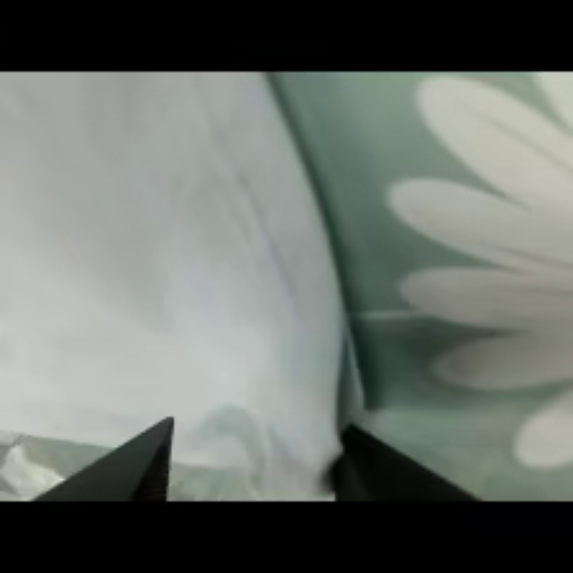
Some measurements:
From the lens, point (x=111, y=459) is about 15.3 cm away.
The additional distance from the camera to point (x=159, y=431), beyond point (x=418, y=474), is 3.0 cm.
The segment joining point (x=395, y=474) and point (x=433, y=482) has a length of 0.9 cm.
From where the picture was taken, point (x=395, y=474) is about 14.6 cm away.
Of point (x=49, y=482) and point (x=433, y=482), the shallower in depth is point (x=433, y=482).
Point (x=93, y=469) lies at roughly 14.6 cm from the camera.
The distance of point (x=93, y=469) from point (x=49, y=482) is about 25.0 cm.
